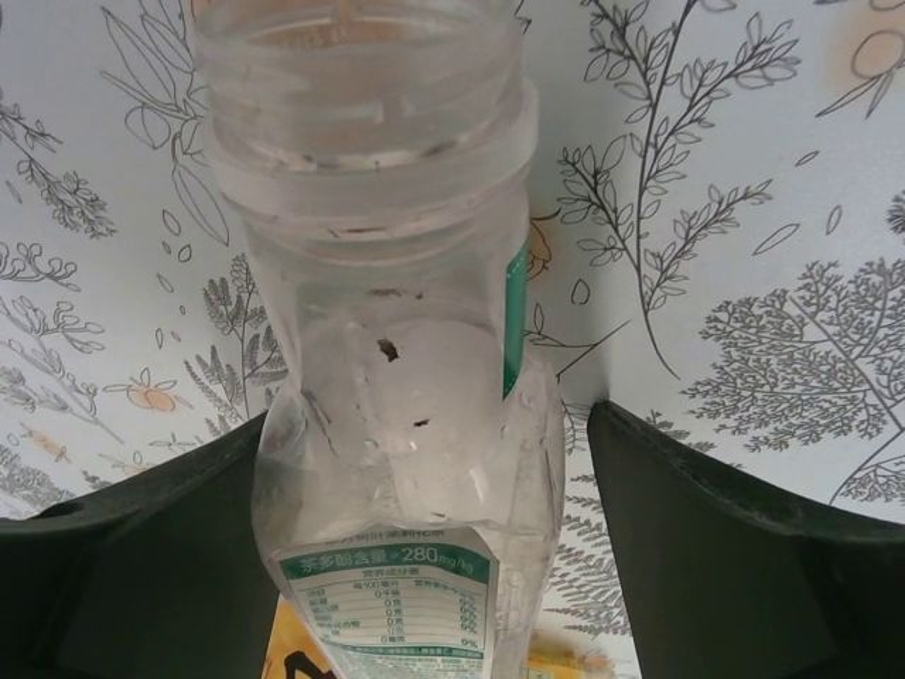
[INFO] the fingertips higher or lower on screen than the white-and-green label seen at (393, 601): higher
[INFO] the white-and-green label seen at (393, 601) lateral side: left
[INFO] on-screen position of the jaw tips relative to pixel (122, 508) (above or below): above
